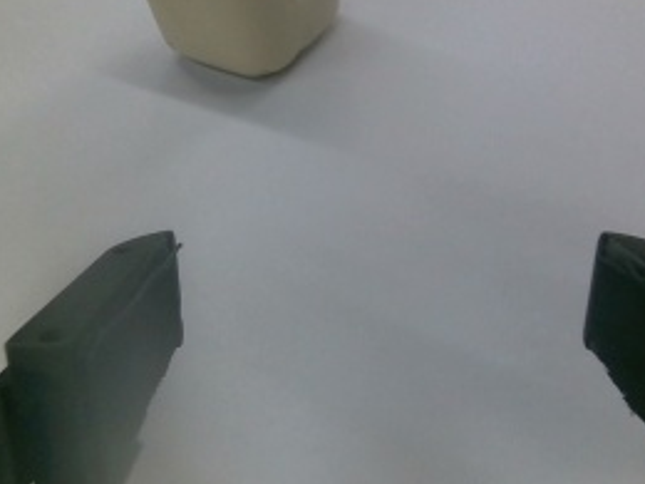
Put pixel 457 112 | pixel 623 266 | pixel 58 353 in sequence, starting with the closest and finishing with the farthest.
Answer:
pixel 58 353, pixel 623 266, pixel 457 112

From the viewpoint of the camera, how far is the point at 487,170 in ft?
0.739

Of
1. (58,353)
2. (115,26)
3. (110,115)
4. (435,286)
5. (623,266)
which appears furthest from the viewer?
(115,26)

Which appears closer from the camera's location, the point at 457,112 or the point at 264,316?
the point at 264,316

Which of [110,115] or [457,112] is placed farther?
[110,115]

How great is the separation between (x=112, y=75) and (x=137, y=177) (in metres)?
0.086

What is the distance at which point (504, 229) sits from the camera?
20.7 centimetres

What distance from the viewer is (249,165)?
0.798ft

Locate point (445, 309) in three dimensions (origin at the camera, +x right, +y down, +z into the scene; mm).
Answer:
(43, 24, 190)

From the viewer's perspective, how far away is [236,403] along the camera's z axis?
0.179m

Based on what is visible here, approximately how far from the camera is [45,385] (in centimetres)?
6.5

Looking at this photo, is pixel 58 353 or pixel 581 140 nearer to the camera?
pixel 58 353

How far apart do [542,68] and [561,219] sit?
94 mm

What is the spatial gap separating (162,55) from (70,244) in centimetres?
13.1

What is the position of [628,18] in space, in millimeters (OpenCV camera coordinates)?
(160, -117, 274)

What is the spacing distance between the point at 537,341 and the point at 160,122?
0.656ft

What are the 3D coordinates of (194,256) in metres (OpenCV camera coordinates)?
(-0.051, 0.006, 0.217)

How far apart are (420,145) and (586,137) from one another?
0.234ft

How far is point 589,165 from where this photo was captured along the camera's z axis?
0.722 ft

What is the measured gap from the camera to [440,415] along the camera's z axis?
169 mm

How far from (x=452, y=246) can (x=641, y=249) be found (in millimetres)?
118

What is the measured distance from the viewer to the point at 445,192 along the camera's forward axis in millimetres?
221

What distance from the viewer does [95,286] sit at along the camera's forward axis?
3.14 inches
